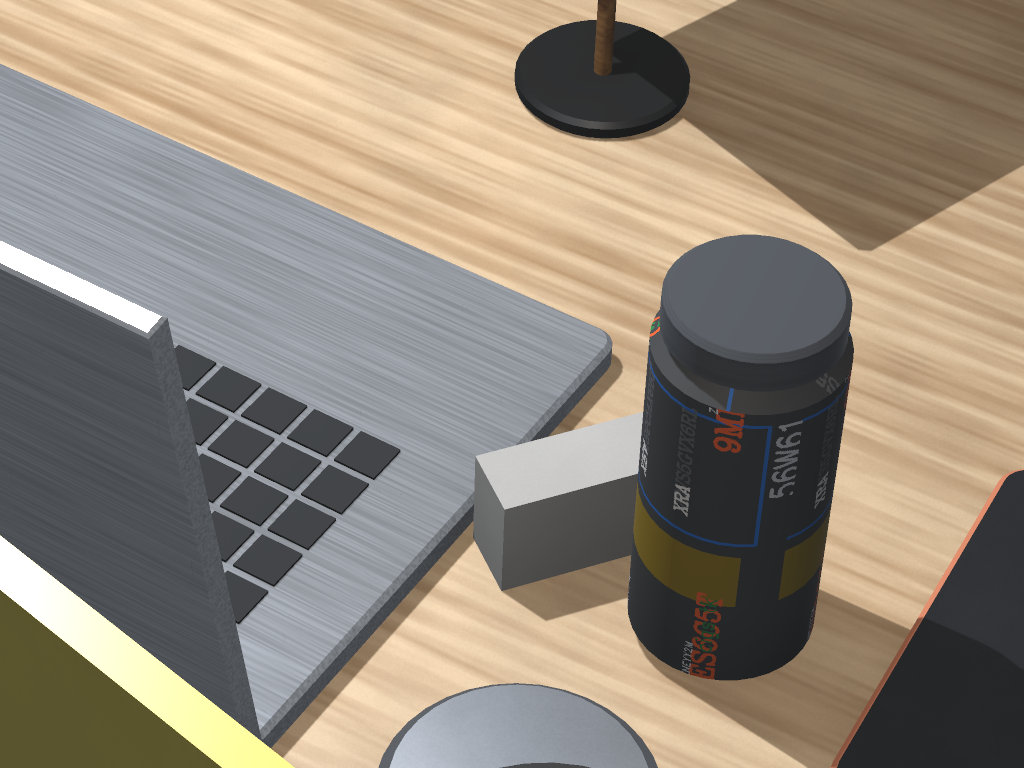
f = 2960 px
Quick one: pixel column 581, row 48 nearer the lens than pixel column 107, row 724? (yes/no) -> no
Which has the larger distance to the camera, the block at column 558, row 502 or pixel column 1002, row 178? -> That would be pixel column 1002, row 178.
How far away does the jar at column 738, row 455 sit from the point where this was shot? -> Roughly 0.860 m from the viewpoint.
